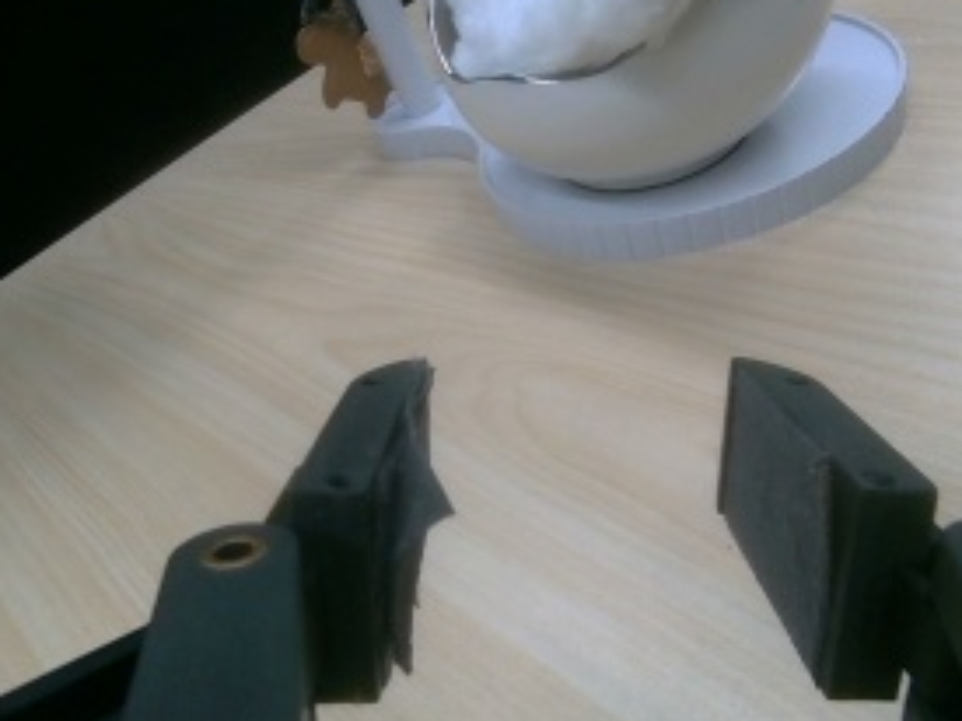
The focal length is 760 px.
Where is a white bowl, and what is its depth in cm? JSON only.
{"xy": [620, 127], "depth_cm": 22.8}
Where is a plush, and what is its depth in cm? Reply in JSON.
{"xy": [554, 8], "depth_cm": 20.4}
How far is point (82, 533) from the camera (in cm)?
25.6
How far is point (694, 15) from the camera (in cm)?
20.6
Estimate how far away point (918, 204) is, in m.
0.24
